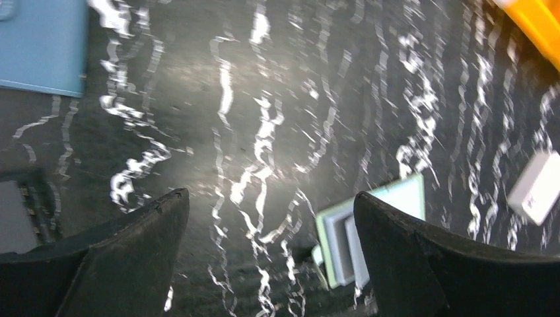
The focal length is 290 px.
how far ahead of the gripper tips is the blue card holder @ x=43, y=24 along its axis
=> Still 11.5cm.
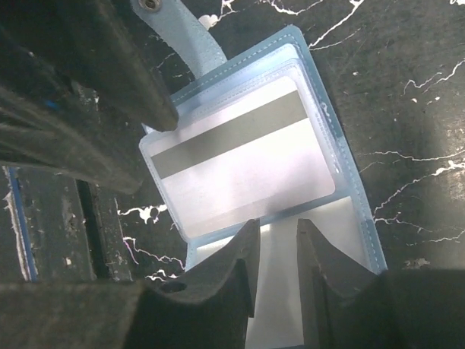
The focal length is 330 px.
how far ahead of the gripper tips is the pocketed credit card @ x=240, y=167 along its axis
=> Still 2.7cm.
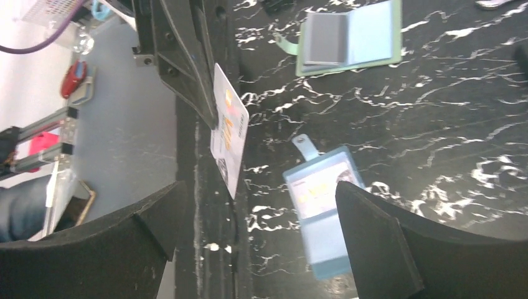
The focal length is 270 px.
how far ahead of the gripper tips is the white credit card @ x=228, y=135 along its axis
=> Still 4.3cm.
